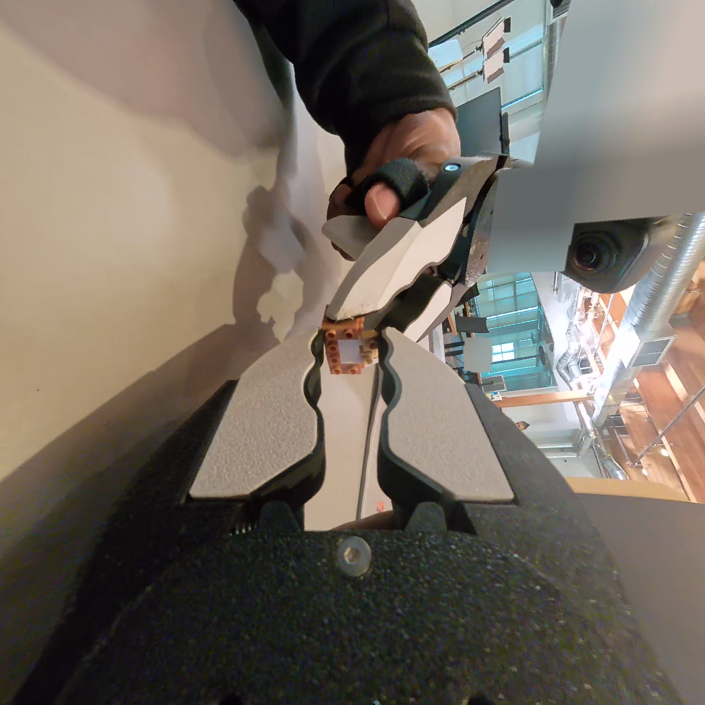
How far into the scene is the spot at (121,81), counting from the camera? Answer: 4.7 in
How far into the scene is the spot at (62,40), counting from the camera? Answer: 4.0 in
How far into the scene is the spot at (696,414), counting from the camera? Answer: 151.1 in
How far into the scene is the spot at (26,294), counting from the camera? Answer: 3.3 in
